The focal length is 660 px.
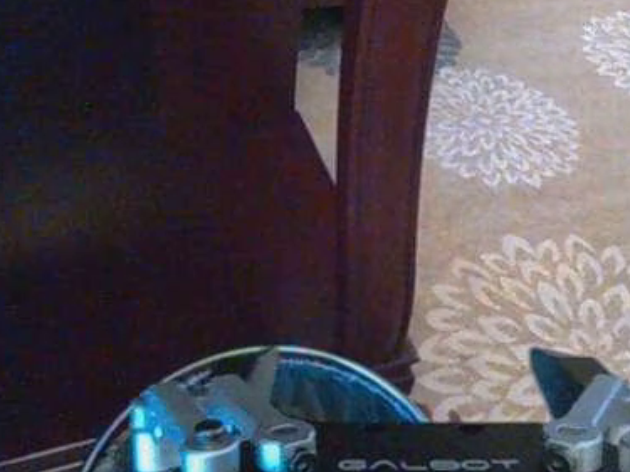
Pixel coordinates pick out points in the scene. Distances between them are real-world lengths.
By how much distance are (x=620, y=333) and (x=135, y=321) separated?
0.58 m

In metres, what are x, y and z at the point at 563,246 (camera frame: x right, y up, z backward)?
(0.355, -0.015, -0.910)

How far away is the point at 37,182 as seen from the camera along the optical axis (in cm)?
75.4

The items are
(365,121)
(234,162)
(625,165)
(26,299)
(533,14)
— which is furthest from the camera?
(533,14)

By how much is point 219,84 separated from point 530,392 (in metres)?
0.53

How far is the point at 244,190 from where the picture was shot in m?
0.84

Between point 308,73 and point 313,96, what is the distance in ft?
0.22

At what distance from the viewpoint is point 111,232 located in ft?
2.55

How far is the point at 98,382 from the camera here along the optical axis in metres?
0.68

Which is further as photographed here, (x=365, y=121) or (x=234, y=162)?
(x=234, y=162)

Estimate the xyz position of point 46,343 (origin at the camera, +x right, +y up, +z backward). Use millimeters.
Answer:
(-274, -110, -705)

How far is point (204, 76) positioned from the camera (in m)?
0.83

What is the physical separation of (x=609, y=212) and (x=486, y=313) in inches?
12.02

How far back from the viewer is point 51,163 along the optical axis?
760 millimetres

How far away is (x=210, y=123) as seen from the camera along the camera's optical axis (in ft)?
2.85

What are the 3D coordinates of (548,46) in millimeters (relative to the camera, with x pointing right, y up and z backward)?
(484, 394, -1309)

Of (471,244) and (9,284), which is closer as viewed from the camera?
(9,284)

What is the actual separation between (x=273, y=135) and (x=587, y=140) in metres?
0.56

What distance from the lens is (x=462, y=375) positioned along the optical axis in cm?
75.4

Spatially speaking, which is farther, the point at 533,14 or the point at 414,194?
the point at 533,14

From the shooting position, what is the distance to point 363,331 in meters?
0.66

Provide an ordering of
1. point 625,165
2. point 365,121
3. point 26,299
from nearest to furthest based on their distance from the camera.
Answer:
point 365,121, point 26,299, point 625,165

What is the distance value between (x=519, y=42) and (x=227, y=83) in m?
0.73
